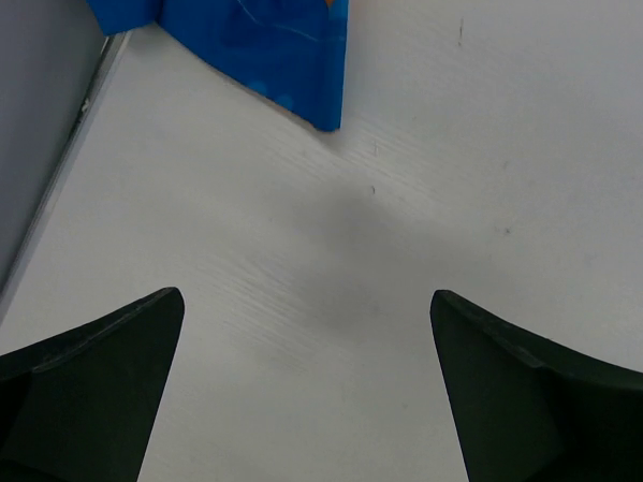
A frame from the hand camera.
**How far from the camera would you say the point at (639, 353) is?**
The camera is 29.5 centimeters from the point at (639, 353).

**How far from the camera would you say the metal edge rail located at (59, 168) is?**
The camera is 30.5 centimeters from the metal edge rail located at (59, 168).

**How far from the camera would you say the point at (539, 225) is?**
The camera is 28.9 centimeters from the point at (539, 225).

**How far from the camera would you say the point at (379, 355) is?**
The camera is 30.3 centimeters from the point at (379, 355).

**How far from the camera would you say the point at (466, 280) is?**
The camera is 29.5 centimeters from the point at (466, 280).

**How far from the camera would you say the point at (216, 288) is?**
The camera is 30.3 centimeters from the point at (216, 288).

